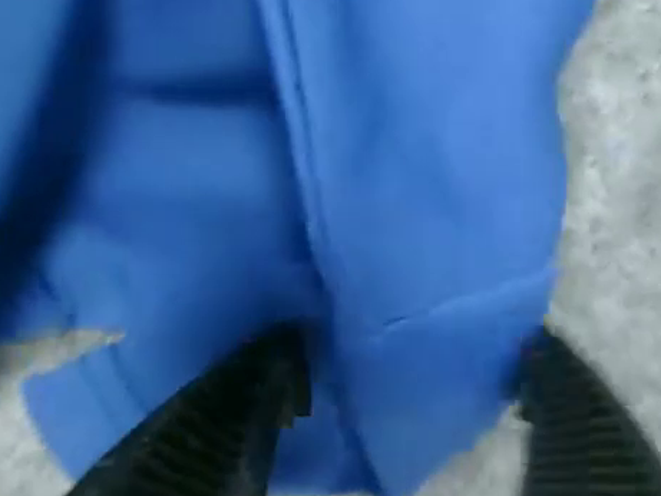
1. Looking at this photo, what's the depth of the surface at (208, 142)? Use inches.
approx. 4.8in
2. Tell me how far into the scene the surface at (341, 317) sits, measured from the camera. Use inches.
approx. 5.1in
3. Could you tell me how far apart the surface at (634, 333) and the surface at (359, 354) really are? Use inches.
approx. 2.4in
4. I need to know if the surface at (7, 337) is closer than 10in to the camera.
yep
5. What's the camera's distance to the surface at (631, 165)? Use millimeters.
approx. 123mm
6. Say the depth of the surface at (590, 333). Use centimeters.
approx. 14.0cm
